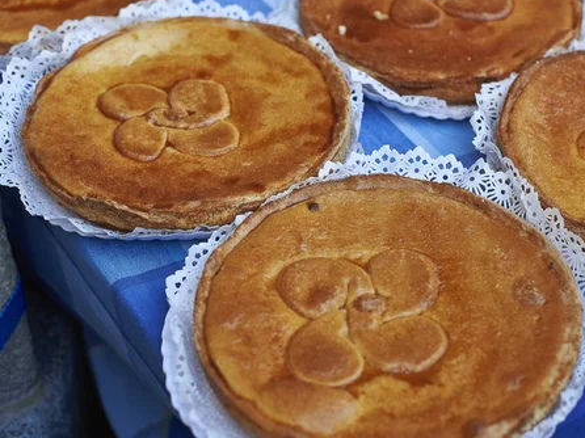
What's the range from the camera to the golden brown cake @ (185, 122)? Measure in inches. 40.9
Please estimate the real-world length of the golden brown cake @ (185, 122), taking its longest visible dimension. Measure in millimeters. 235
